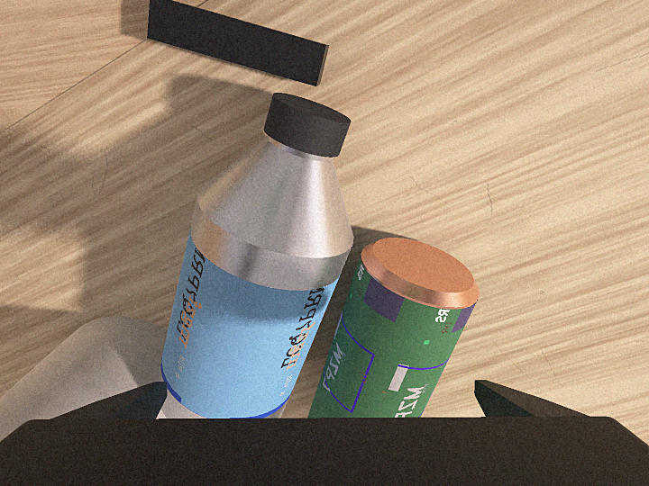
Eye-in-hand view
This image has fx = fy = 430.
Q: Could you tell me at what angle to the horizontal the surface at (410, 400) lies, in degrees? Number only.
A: 25
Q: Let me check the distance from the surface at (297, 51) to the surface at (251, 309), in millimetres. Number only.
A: 101
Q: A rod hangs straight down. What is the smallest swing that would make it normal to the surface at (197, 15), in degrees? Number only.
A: 0
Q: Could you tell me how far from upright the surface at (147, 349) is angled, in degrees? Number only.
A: 2
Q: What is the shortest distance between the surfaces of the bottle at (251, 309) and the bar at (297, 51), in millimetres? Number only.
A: 7
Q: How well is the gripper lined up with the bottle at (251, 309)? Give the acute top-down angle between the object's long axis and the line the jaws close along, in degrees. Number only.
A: 71
